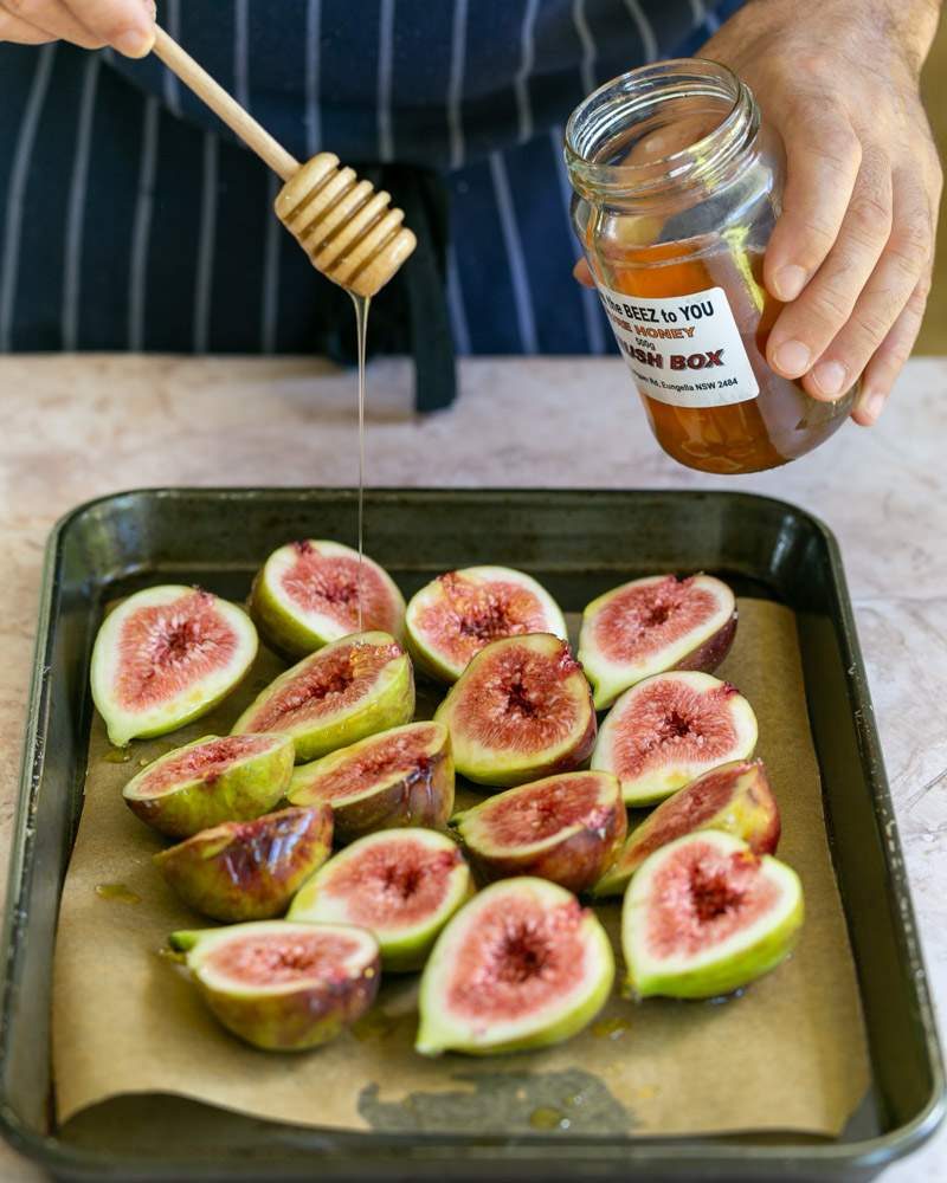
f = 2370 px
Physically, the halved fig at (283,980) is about 5.6 cm in length.
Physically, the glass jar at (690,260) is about 13.8 cm in length.
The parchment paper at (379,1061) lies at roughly 70.9 cm from the camera.
